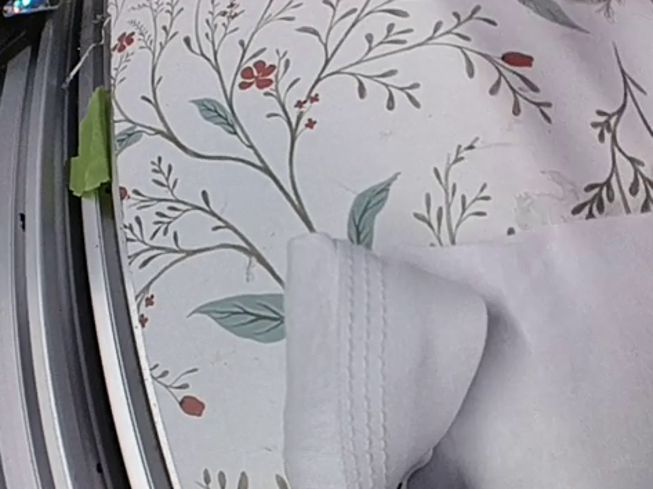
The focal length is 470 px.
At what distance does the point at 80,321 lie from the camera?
6.88 inches

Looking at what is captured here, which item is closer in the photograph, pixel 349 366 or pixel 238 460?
pixel 349 366

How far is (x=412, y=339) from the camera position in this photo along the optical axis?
3.24 inches

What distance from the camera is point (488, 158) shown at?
0.136m

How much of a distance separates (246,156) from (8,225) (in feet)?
0.406

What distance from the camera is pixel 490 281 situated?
4.42 inches

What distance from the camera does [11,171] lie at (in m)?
0.199

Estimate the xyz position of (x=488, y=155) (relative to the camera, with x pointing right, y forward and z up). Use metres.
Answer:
(0.049, 0.136, 0.028)

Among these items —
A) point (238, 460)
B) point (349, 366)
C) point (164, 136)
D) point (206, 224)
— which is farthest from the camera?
point (164, 136)

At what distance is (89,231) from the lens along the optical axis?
0.628 ft

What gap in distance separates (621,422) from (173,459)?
124 mm

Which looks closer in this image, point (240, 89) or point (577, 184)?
point (577, 184)

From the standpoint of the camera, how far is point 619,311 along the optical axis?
3.96 inches

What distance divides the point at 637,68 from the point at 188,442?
0.638ft

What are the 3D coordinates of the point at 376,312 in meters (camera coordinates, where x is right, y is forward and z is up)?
(0.009, 0.082, -0.012)

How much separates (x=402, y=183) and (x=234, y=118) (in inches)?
2.72

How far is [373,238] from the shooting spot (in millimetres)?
136

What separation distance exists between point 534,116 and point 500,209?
3.6cm

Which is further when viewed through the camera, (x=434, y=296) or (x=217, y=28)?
(x=217, y=28)

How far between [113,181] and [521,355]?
160 millimetres

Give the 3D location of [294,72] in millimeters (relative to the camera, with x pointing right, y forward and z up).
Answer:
(-12, 169, 64)

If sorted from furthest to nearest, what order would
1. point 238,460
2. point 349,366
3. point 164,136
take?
point 164,136 → point 238,460 → point 349,366

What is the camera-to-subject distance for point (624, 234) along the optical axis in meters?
0.107
